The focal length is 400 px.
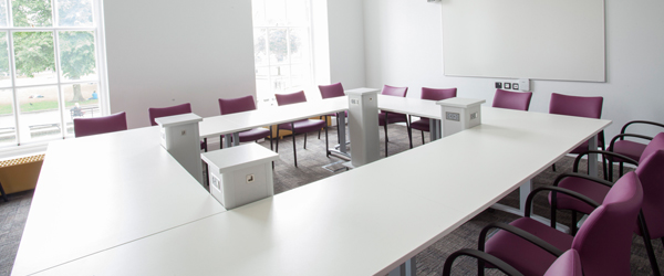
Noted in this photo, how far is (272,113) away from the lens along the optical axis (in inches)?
182

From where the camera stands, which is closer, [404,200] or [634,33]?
[404,200]

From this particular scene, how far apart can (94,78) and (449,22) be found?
512 centimetres

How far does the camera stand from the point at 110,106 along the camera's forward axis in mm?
5281

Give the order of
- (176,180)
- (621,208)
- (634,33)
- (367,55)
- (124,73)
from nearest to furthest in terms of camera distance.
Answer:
(621,208) < (176,180) < (634,33) < (124,73) < (367,55)

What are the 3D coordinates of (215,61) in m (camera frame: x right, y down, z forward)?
(-1.77, -1.17, 6.05)

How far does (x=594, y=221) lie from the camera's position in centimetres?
144

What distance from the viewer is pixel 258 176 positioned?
81.6 inches

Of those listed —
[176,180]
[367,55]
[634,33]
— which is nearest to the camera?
[176,180]

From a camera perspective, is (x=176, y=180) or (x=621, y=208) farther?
(x=176, y=180)

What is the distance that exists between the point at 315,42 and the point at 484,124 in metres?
4.66

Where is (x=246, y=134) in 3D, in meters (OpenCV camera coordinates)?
(-1.02, -0.05, 4.75)

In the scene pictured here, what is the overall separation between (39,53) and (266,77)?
3.24 metres

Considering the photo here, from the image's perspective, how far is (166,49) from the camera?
5.59 meters

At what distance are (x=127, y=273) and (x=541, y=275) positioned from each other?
1.69m

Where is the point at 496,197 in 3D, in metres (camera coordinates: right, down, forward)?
(0.81, 0.29, 1.97)

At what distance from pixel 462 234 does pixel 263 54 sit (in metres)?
4.97

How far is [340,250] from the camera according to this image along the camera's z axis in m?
1.53

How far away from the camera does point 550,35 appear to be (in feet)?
16.3

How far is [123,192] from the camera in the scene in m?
2.28

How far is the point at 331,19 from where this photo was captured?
23.8 feet

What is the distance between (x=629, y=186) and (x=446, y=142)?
148cm

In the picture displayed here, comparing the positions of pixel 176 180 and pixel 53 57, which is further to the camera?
pixel 53 57
